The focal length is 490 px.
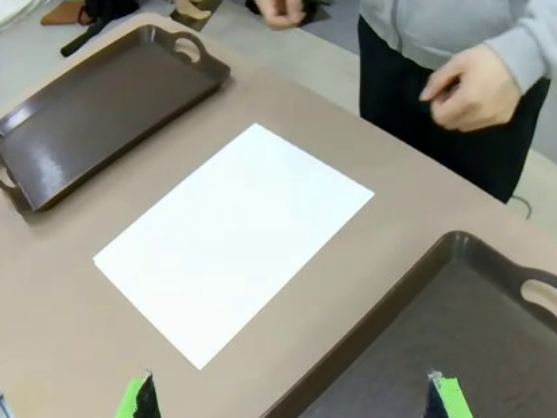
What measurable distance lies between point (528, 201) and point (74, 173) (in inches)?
60.60

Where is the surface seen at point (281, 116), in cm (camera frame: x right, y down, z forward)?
(0.4, -13.5, 70.4)

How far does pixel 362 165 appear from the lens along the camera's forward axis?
0.627m

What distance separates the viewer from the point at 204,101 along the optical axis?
752 millimetres

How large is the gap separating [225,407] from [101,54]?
0.696 m

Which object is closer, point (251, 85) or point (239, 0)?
point (251, 85)

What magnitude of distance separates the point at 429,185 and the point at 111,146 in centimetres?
46.4

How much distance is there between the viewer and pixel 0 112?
0.838 meters

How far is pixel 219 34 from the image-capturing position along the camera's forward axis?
2.556 m

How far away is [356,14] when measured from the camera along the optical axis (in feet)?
8.243

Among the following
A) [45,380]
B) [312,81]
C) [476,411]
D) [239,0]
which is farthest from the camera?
[239,0]

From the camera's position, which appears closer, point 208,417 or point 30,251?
point 208,417

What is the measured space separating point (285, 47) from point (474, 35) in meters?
1.869

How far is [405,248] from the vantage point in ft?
1.778

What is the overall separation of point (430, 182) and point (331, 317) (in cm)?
22.2

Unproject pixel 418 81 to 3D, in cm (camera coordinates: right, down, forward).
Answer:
(23.1, -21.4, 77.0)

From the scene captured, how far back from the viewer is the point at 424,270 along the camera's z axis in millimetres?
497

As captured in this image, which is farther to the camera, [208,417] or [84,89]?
[84,89]

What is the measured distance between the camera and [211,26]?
2625 mm

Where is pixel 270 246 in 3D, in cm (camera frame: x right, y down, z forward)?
(-0.9, 4.3, 56.8)

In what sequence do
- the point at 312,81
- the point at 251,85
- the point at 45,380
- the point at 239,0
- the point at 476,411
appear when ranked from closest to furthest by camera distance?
the point at 476,411, the point at 45,380, the point at 251,85, the point at 312,81, the point at 239,0

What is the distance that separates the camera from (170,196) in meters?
0.639

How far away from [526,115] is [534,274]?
395 mm
